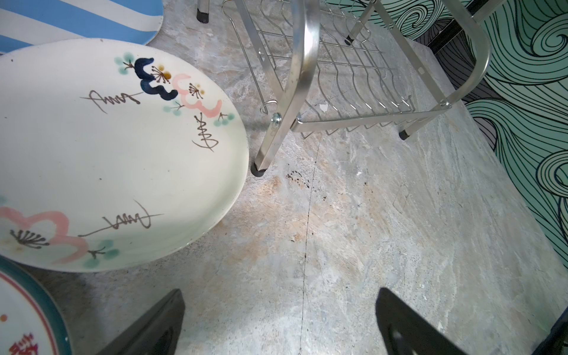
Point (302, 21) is 14 centimeters above the tabletop.
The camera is 19 centimeters above the tabletop.
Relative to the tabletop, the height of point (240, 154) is 2 centimeters.
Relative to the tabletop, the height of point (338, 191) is 0 centimeters.
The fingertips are 9 centimeters off the tabletop.
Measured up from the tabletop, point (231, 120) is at 2 centimeters.
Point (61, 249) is 2 centimeters above the tabletop.
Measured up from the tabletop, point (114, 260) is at 2 centimeters.
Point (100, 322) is 0 centimeters above the tabletop.
